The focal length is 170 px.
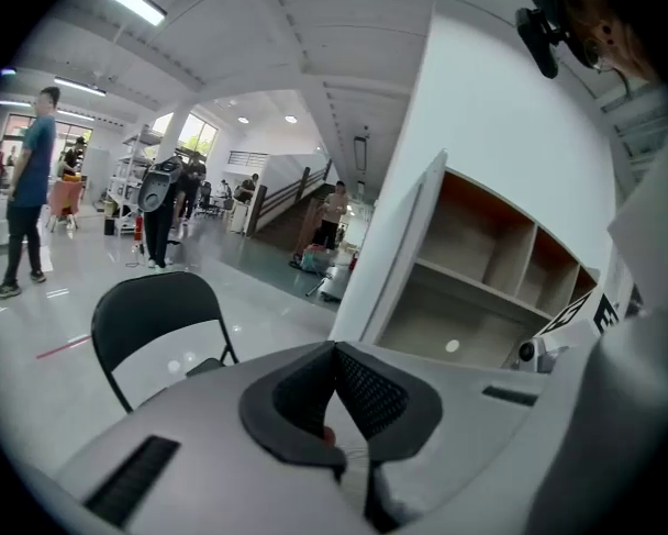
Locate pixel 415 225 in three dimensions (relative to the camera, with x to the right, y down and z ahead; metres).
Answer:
(0.200, -0.102, 0.373)

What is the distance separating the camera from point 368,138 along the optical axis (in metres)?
2.492

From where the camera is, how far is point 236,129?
3326 millimetres

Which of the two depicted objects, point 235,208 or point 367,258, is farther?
point 235,208

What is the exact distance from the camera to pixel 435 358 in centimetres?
49.2

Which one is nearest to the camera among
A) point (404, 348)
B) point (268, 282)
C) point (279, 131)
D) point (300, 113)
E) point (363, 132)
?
point (404, 348)

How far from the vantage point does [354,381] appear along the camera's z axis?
0.085 metres

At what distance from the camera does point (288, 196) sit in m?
4.508

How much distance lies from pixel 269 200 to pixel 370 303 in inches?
170.29

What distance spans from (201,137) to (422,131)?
5.423m

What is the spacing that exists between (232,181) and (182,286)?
4762mm

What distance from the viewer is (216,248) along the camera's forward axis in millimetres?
2592

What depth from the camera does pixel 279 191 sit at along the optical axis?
414.3 centimetres

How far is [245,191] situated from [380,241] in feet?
15.179

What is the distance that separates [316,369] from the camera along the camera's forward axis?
85 mm

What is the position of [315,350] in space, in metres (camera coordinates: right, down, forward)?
(-0.011, 0.050, 0.093)

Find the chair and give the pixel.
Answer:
(162, 313)
